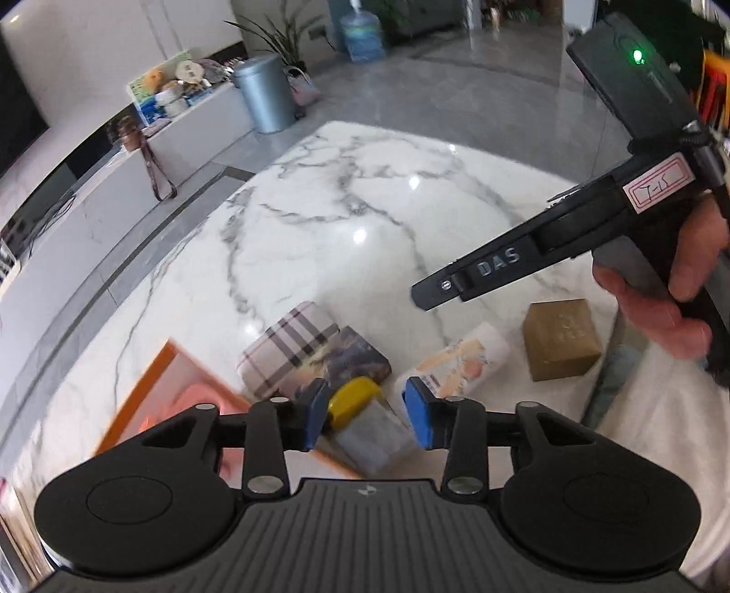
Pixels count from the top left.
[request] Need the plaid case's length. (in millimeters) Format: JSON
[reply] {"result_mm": 104}
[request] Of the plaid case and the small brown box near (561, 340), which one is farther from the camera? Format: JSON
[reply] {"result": "plaid case"}
